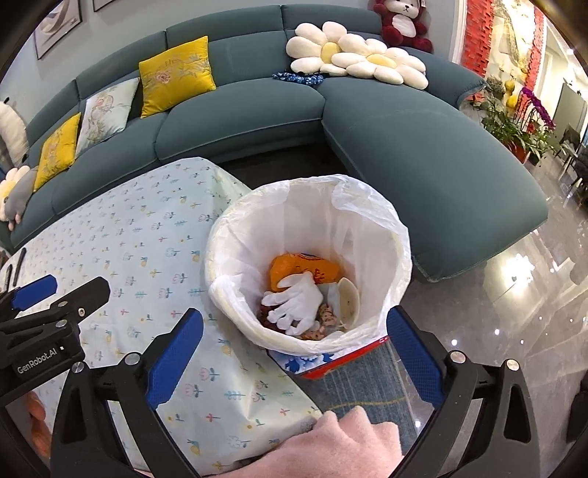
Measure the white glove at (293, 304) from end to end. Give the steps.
Real size ≈ 10.5 cm
Endpoints: (267, 317), (320, 292)
Apparent size = √((320 − 267)² + (317 − 292)²) = 59 px
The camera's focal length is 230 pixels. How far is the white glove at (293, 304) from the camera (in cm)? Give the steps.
Depth = focal length × real size / apparent size = 230 × 10.5 / 59 = 40.9 cm
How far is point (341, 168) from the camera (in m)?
1.079
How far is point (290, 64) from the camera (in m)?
0.990
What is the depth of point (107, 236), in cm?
34.3
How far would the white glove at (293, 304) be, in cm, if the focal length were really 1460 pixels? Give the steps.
Depth = focal length × real size / apparent size = 1460 × 10.5 / 59 = 259.8 cm
